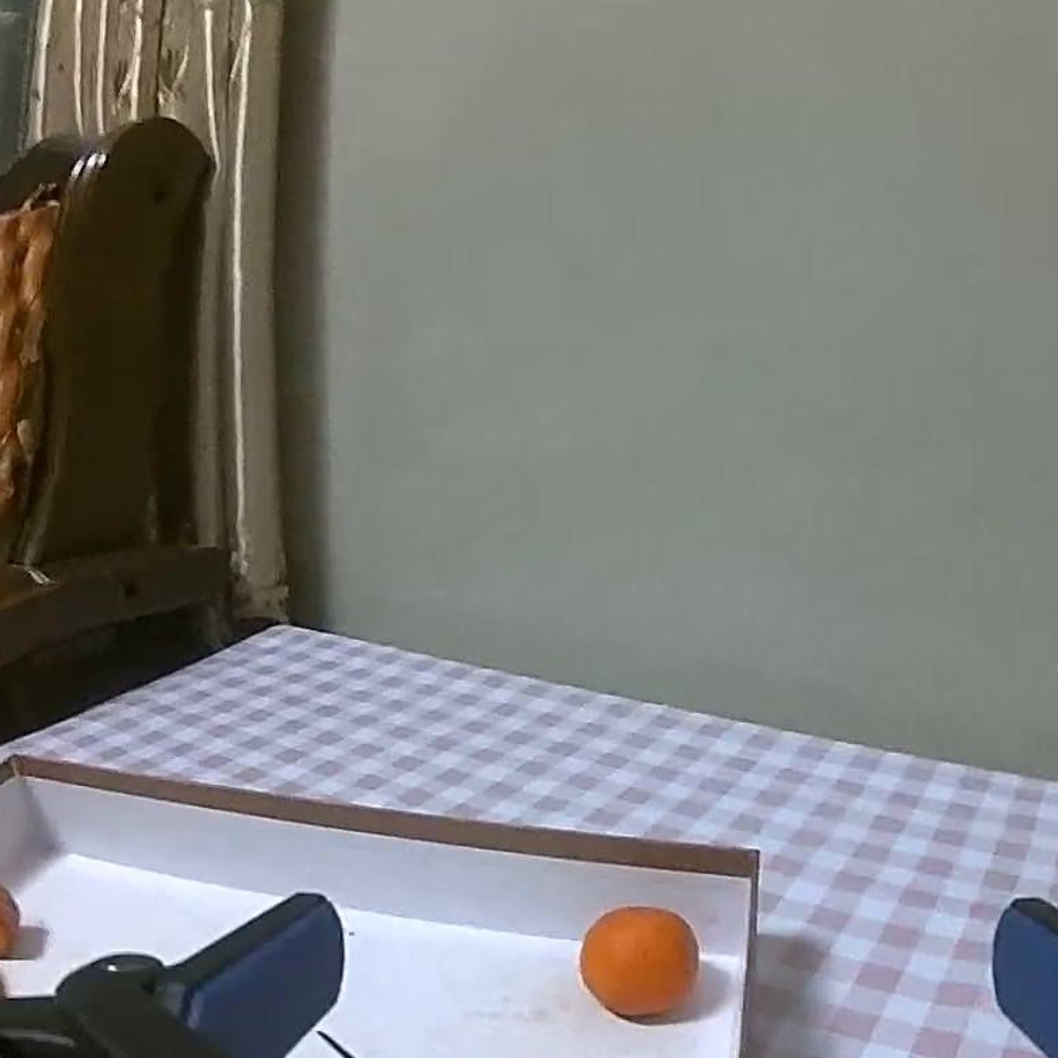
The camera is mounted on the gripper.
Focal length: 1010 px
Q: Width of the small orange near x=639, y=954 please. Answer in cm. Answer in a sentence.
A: The breadth of the small orange near x=639, y=954 is about 3.9 cm.
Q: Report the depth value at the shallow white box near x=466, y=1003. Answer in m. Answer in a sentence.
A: The shallow white box near x=466, y=1003 is at a depth of 0.324 m.
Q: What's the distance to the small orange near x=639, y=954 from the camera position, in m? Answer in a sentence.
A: The distance between the lens and the small orange near x=639, y=954 is 0.314 m.
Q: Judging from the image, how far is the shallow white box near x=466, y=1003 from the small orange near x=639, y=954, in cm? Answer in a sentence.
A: The estimated distance from the small orange near x=639, y=954 to the shallow white box near x=466, y=1003 is 6.4 cm.
